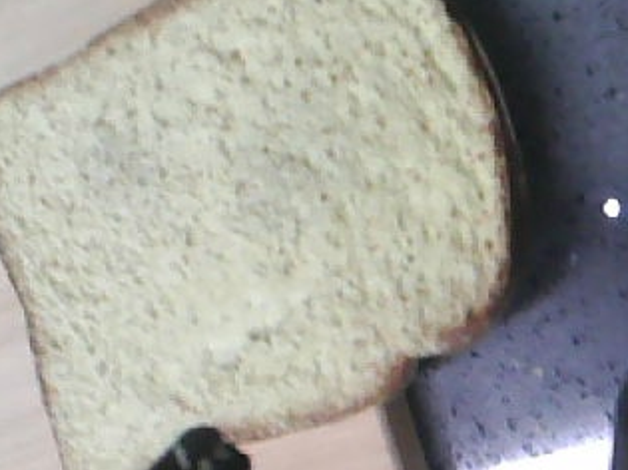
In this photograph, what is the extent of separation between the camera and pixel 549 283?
0.238 m

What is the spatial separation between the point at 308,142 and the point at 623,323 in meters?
0.087

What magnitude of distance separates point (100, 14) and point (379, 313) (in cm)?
12.4

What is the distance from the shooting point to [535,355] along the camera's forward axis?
23.9cm

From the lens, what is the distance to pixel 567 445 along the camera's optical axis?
0.235 m

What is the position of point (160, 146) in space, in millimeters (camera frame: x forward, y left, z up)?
(251, 38, 22)

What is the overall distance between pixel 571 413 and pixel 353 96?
0.093 m

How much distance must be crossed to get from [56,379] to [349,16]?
0.403ft

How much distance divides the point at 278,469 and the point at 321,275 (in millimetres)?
58

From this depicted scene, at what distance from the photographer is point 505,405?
9.57 inches

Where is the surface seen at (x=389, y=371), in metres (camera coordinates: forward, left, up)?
(0.222, -0.017, -0.031)

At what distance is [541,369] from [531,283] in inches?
0.84

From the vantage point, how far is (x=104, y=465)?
0.259 m

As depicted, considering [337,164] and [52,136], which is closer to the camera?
[337,164]

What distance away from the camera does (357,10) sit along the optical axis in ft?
0.742

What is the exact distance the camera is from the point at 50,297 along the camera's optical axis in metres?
0.268

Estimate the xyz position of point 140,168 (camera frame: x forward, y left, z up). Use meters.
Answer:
(0.253, 0.044, 0.017)

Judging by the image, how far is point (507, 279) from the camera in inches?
8.34

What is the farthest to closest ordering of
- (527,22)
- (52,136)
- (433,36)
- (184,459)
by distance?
(52,136)
(527,22)
(433,36)
(184,459)

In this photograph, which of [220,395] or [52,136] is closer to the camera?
[220,395]

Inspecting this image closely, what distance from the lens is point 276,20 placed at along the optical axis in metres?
0.235

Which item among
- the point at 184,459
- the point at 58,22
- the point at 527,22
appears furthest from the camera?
the point at 58,22

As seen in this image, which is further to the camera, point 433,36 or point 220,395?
point 220,395
